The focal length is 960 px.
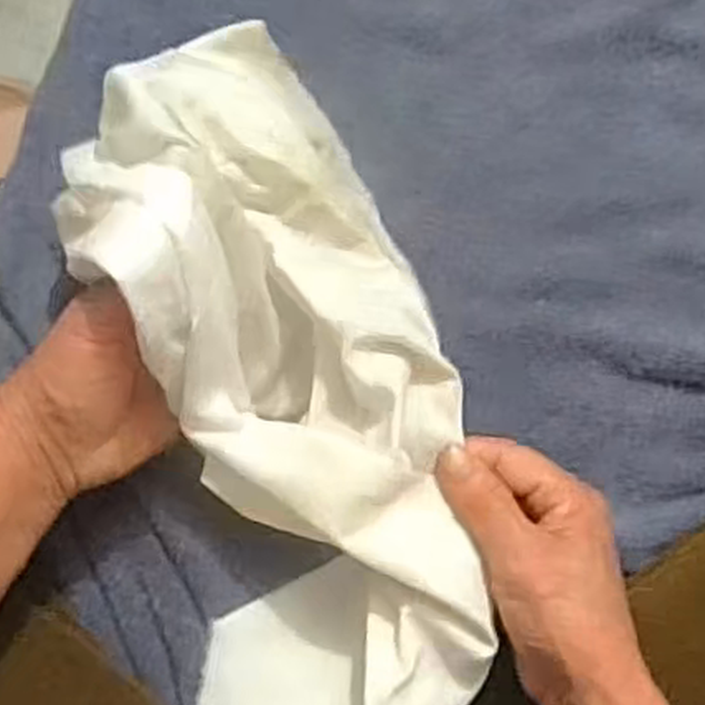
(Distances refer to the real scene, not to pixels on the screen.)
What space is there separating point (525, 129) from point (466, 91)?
0.04 m

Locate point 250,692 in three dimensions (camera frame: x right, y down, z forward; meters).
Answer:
(-0.045, 0.151, 0.429)

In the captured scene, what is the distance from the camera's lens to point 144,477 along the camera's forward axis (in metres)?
0.47

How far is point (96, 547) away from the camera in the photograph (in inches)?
18.37

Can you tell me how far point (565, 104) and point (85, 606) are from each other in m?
0.36

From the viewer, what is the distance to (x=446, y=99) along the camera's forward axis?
0.52 m

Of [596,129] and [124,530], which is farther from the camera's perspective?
[596,129]

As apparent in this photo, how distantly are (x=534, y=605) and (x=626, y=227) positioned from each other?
0.23 m

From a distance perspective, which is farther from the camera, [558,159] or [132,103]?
[558,159]

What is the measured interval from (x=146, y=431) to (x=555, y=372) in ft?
0.70

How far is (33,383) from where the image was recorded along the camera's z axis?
1.284 feet

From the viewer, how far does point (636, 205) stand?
51.9cm

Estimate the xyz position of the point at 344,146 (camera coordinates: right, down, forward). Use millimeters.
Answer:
(-4, -108, 504)

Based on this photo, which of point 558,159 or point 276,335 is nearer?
point 276,335

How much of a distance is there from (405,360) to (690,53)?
0.870 feet

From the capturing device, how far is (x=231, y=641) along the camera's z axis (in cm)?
44.8

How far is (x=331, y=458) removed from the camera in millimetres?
413

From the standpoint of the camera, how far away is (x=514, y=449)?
17.06 inches

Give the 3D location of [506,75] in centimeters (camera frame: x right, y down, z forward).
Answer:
(8.3, -14.9, 51.6)

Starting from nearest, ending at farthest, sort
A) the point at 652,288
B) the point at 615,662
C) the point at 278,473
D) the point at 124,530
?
1. the point at 615,662
2. the point at 278,473
3. the point at 124,530
4. the point at 652,288

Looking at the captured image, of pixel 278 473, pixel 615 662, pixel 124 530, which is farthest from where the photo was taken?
pixel 124 530

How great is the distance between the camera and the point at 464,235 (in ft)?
1.65

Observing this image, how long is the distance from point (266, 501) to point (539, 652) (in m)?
0.13
